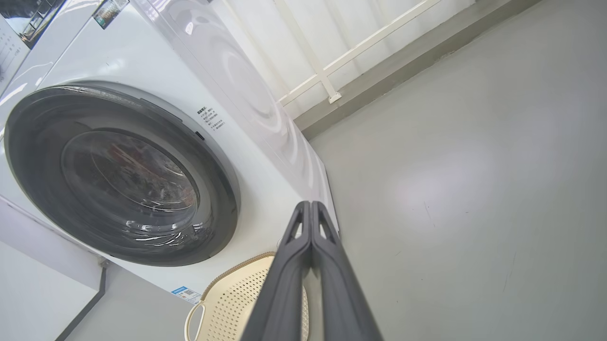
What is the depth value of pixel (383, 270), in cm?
about 53.1 cm
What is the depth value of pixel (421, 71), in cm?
about 115.2 cm
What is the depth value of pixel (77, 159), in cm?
about 48.4 cm
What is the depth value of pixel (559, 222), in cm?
about 39.7 cm
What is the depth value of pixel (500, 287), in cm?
about 38.5 cm
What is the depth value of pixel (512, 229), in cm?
about 43.7 cm
